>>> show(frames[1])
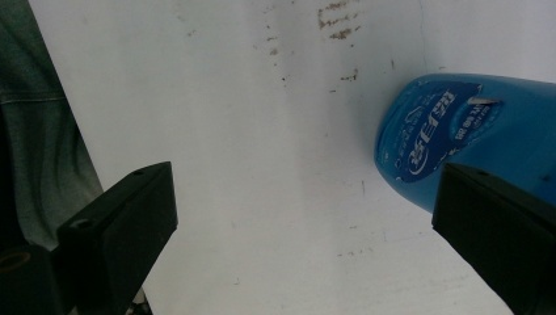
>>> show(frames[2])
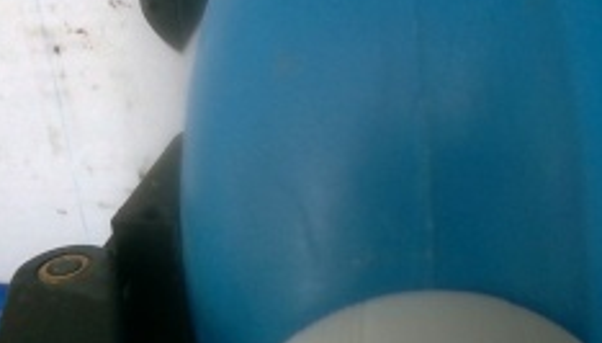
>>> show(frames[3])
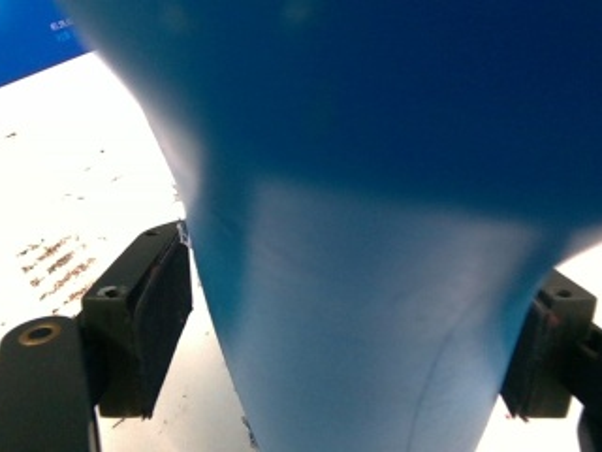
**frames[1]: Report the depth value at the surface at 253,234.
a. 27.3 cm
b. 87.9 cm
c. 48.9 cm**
a.

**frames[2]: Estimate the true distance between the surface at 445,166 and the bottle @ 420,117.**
0.6 cm

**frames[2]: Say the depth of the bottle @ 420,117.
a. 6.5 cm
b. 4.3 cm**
a.

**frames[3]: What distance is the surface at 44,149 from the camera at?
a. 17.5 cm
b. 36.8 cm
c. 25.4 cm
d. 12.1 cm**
c.

